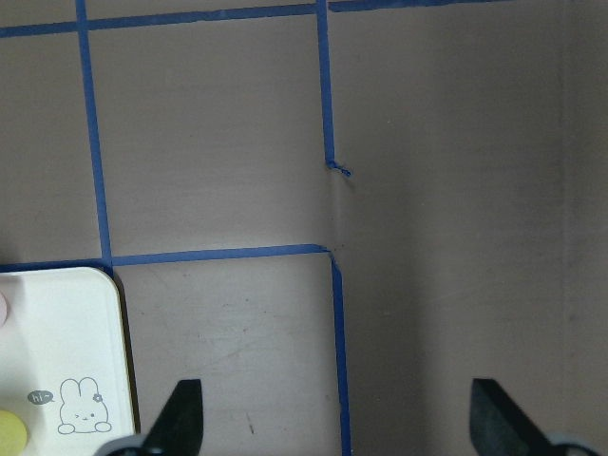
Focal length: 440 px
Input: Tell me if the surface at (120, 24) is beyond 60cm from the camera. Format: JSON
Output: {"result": false}
